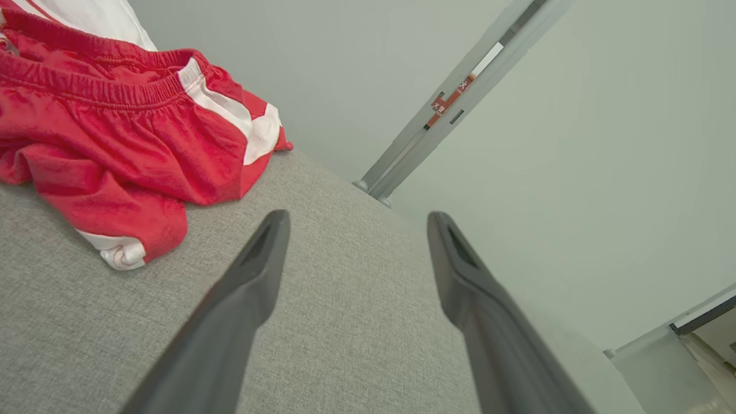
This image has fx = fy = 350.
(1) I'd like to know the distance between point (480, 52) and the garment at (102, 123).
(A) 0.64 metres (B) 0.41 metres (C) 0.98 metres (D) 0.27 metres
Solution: (A) 0.64 metres
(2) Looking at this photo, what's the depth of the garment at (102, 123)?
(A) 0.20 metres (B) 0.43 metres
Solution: (A) 0.20 metres
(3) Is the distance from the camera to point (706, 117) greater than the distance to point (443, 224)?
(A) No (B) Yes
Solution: (B) Yes
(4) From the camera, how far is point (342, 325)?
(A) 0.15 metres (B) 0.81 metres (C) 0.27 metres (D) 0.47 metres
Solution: (C) 0.27 metres
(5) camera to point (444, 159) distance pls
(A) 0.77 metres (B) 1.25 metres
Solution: (A) 0.77 metres
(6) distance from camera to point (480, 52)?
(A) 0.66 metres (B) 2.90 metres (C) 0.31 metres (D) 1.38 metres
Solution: (A) 0.66 metres
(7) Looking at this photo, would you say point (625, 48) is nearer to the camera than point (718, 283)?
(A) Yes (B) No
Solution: (A) Yes
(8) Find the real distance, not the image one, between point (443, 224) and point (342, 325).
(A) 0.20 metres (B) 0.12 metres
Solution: (A) 0.20 metres
